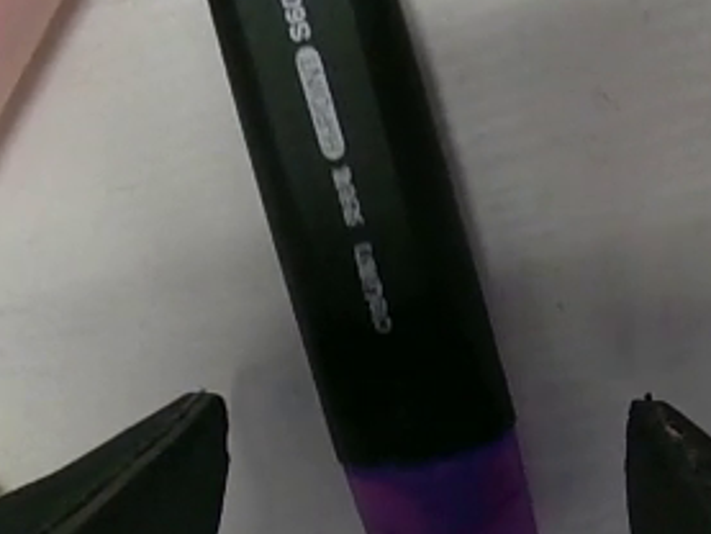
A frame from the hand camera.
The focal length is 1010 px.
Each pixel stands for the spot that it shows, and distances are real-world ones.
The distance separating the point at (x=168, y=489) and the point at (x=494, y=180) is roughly 6.4 cm.
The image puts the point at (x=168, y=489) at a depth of 10.8 cm.
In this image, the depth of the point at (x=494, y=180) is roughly 14.3 cm.
